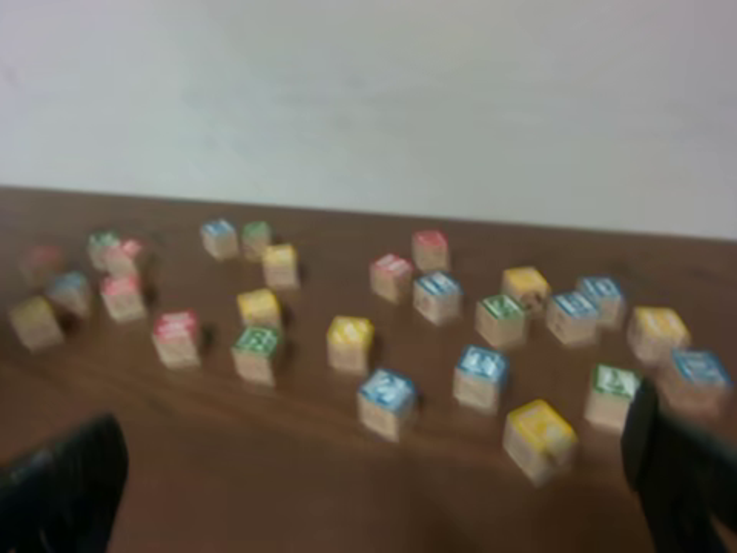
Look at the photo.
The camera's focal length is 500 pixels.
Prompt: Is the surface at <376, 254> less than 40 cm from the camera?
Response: no

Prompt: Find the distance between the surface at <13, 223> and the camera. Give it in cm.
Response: 67.9 cm

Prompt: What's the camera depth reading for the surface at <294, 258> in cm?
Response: 50.0 cm

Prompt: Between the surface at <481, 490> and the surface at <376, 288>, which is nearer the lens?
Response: the surface at <481, 490>

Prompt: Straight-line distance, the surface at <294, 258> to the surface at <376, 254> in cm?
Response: 9.7 cm

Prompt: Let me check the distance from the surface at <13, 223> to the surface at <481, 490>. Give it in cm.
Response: 70.1 cm

